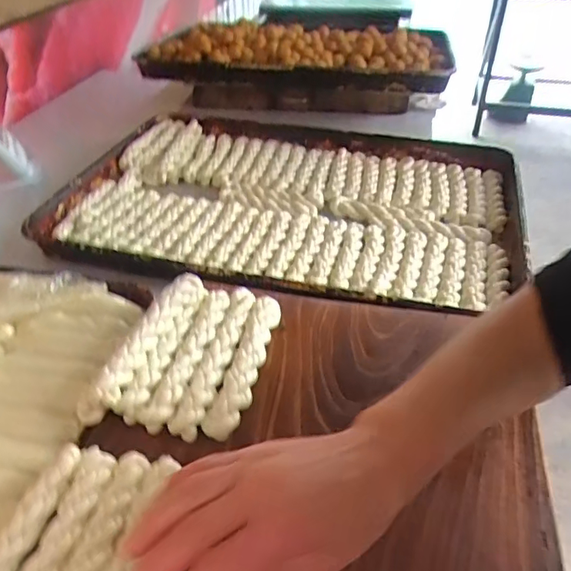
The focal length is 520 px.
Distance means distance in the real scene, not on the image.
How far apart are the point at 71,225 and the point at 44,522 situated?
43.1 centimetres

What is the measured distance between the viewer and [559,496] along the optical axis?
1.25 metres

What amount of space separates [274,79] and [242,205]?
32.8 cm

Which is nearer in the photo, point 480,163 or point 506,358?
point 506,358

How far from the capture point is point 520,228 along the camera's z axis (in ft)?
2.13

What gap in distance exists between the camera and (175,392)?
41.7 centimetres

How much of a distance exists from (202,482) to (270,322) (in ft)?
0.72

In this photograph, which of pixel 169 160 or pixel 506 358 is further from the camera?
pixel 169 160

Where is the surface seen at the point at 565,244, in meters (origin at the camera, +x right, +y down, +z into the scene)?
(1.408, -0.207, 2.620)

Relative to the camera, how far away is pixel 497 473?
381 mm

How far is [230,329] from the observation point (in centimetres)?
47.1

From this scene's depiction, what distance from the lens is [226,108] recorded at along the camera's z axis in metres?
1.06

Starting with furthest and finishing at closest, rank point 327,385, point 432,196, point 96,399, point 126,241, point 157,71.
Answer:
1. point 157,71
2. point 432,196
3. point 126,241
4. point 327,385
5. point 96,399

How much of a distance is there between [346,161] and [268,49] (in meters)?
0.32

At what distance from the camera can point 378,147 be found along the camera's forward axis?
853 millimetres

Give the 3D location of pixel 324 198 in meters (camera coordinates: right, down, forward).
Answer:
(0.057, -0.129, 0.769)

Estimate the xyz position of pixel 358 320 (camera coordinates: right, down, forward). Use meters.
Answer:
(0.071, 0.034, 0.507)

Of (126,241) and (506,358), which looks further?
(126,241)

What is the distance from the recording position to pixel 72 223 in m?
0.68

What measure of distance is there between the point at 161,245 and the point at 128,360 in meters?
0.26

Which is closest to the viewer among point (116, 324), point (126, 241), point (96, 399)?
point (96, 399)

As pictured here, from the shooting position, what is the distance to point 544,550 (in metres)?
0.34

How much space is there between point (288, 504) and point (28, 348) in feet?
1.13
